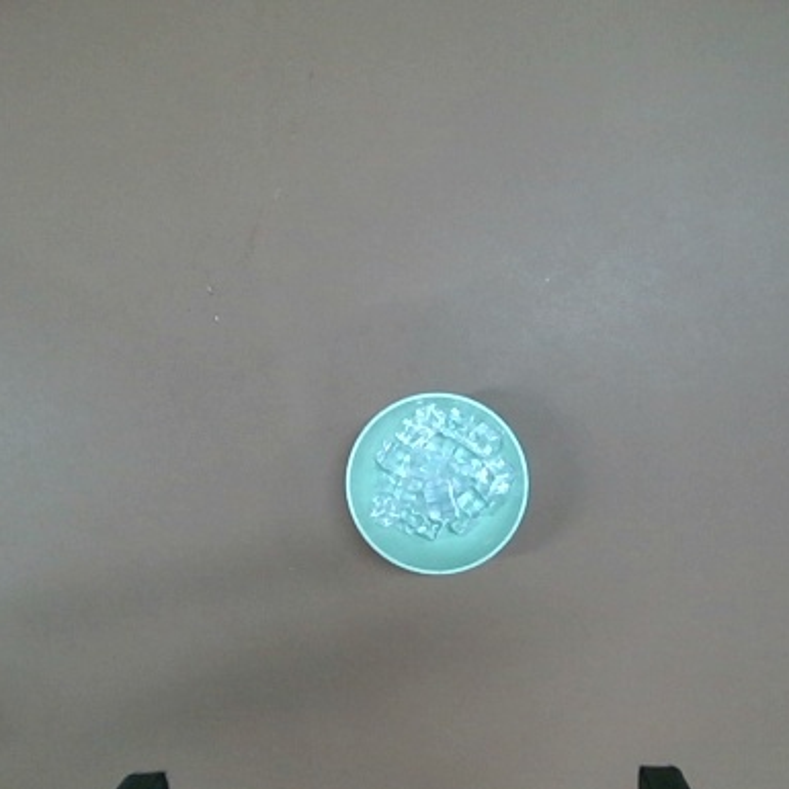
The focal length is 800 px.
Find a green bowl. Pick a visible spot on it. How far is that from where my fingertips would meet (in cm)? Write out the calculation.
Where the fingertips would meet: at (405, 783), depth ≈ 16.4 cm
Green bowl: at (361, 501), depth ≈ 60.5 cm
Forward = object depth - fingertip depth = 60.5 - 16.4 = 44.1 cm
Right of the fingertips ≈ -6.2 cm
Down from the fingertips ≈ -5.5 cm
Distance = √(forward² + right² + down²) = √(44.1² + (-6.2)² + (-5.5)²) = 44.9 cm
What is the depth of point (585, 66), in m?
0.594
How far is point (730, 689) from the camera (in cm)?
64.4
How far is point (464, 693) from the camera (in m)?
0.656
